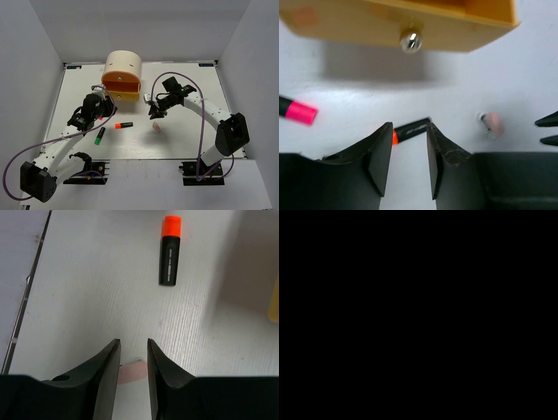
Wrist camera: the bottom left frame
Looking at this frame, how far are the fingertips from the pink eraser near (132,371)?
about 4.3 inches
